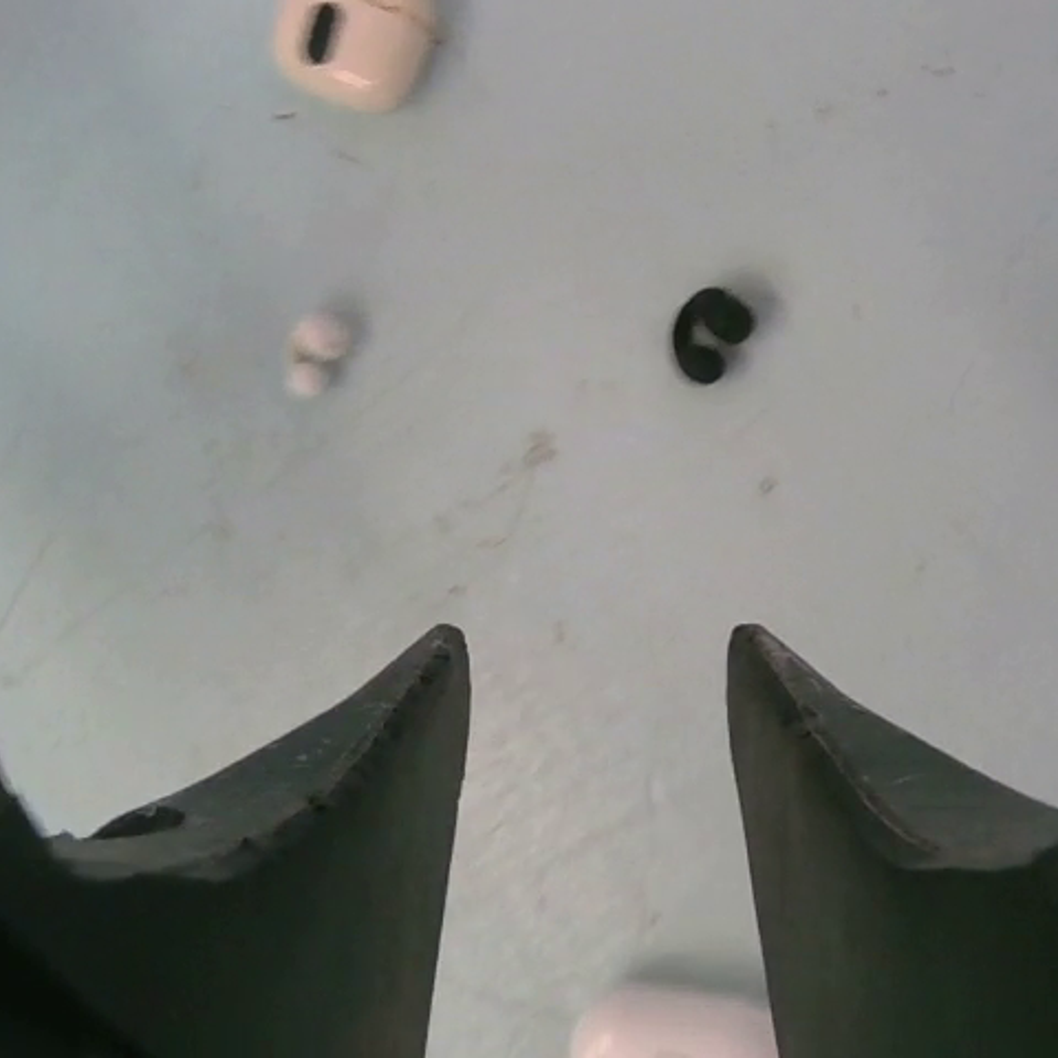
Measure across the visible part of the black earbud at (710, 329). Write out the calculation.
True span: about 2.5 cm
Opposite edges: (681, 371), (735, 295)
Span in pixels = sqrt((735 - 681)^2 + (371 - 295)^2) = 93 px
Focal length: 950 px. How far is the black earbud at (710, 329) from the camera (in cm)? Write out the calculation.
Depth = focal length * true span / span in pixels = 950 * 2.5 / 93 = 25.5 cm
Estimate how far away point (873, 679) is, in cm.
25.9
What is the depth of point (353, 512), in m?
0.317
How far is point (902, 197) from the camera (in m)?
0.254
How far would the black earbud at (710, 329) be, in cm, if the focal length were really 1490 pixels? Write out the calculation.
Depth = focal length * true span / span in pixels = 1490 * 2.5 / 93 = 40.1 cm
